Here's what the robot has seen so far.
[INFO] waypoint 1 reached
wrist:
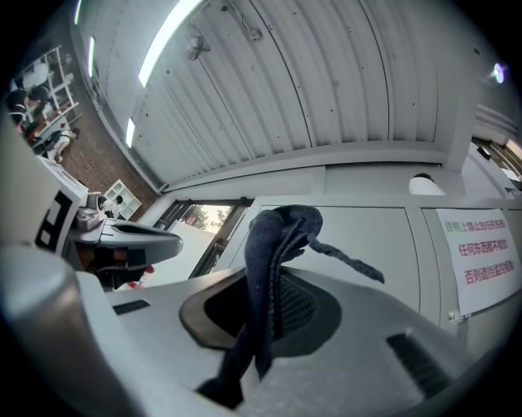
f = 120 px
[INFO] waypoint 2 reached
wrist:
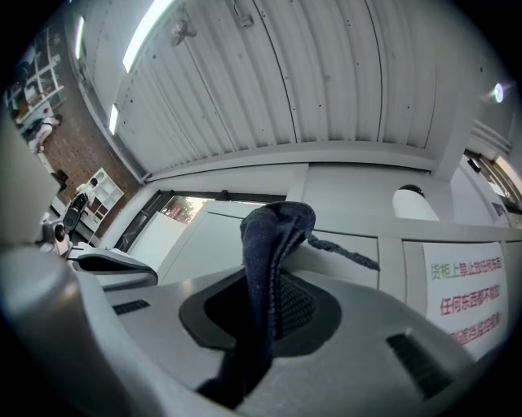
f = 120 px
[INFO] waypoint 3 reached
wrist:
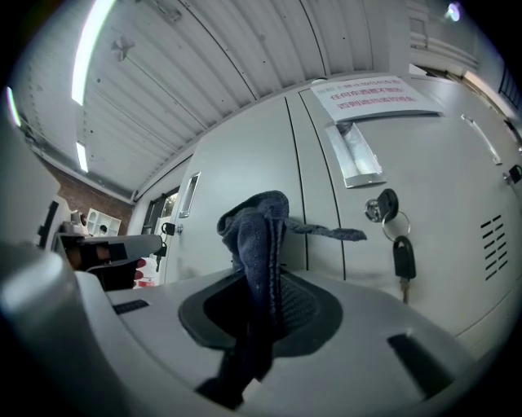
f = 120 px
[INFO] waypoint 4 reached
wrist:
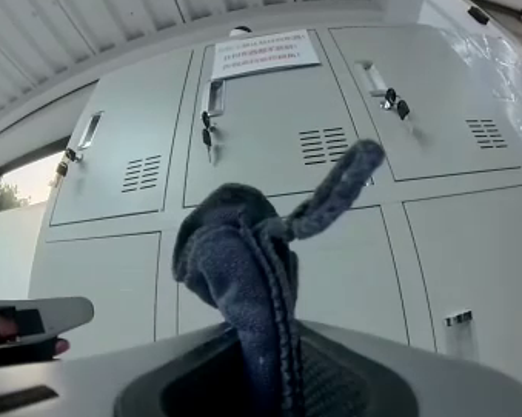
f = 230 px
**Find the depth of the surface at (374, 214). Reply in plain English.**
Around 0.9 ft.

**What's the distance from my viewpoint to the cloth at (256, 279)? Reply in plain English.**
0.3 ft, roughly.

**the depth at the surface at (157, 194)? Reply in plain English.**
Roughly 1.1 ft from the viewpoint.

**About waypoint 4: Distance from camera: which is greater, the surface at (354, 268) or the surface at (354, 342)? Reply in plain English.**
The surface at (354, 268), by depth.

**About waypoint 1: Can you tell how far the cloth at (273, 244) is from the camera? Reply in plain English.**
The cloth at (273, 244) sits about 0.3 ft away.

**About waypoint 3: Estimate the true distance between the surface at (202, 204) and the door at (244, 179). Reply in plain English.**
Just about 0.3 ft.

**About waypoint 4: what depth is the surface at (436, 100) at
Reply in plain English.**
1.1 ft or so.

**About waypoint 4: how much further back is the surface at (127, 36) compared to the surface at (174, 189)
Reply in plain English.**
The surface at (127, 36) is 3.1 ft farther back.

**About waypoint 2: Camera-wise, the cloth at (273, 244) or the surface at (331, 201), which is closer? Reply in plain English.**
The cloth at (273, 244) is closer.

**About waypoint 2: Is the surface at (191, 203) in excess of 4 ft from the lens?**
Yes

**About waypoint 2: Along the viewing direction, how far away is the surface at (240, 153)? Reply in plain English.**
4.3 ft.

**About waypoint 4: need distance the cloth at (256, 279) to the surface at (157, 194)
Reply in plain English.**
Straight line: 1.0 ft.

